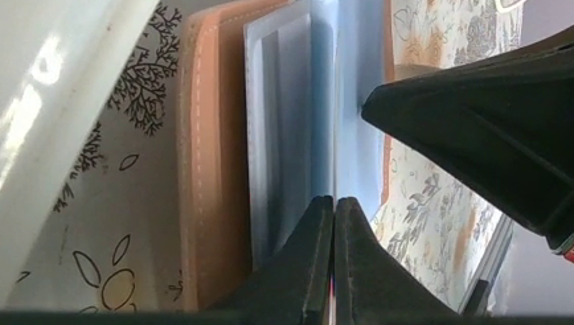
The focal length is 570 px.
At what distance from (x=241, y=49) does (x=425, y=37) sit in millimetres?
186

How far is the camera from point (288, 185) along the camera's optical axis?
0.159 m

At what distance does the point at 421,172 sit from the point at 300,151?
176mm

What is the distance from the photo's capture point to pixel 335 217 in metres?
0.125

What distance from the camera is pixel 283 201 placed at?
0.156 meters

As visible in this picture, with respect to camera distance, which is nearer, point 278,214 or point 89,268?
point 89,268

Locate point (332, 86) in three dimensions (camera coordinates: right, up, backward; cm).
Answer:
(1.5, 2.4, -17.6)

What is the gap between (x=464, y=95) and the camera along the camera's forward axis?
0.196 metres

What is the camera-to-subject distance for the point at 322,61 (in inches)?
6.73

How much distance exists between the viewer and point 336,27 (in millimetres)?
177

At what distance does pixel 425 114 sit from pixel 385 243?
0.337 feet

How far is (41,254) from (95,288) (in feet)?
0.056

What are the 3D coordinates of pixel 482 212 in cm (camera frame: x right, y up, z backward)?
(18.4, -4.7, -52.1)

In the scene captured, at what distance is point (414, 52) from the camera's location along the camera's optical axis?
28.4 cm

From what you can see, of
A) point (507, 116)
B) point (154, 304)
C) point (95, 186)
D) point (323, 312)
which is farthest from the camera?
point (507, 116)

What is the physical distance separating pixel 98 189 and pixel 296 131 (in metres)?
0.060

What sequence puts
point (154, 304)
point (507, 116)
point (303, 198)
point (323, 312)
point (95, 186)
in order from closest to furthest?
point (323, 312) < point (95, 186) < point (154, 304) < point (303, 198) < point (507, 116)

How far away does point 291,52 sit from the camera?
15.6 cm

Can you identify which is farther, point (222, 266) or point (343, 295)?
point (222, 266)

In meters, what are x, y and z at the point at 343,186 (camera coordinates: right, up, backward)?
(0.020, -0.008, -0.193)

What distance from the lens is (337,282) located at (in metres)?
0.091

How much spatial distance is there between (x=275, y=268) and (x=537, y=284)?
29.72 inches
